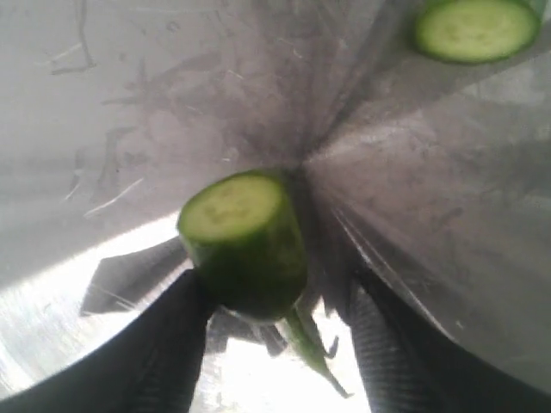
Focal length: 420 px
Question: From the wrist cam's point of view, where is the steel plate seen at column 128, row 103 relative to the gripper's aim, horizontally and vertically?
1. right by 4.3 cm, up by 5.2 cm 2. left by 4.3 cm, down by 5.2 cm 3. right by 4.3 cm, down by 5.2 cm 4. left by 4.3 cm, up by 5.2 cm
Answer: 4.

Question: how far is the green vegetable off the gripper centerline, left or right (cm)?
Answer: left by 0.8 cm

Question: What's the camera's distance to the steel plate?
1. 5.7 cm 2. 12.1 cm
Answer: 2.

Question: Let me know the depth of the green vegetable.
1. 5.5 cm 2. 9.5 cm 3. 3.1 cm
Answer: 2.

Question: In camera terms, does the TCP go up or down to point at the green vegetable?
1. up 2. down
Answer: 1.

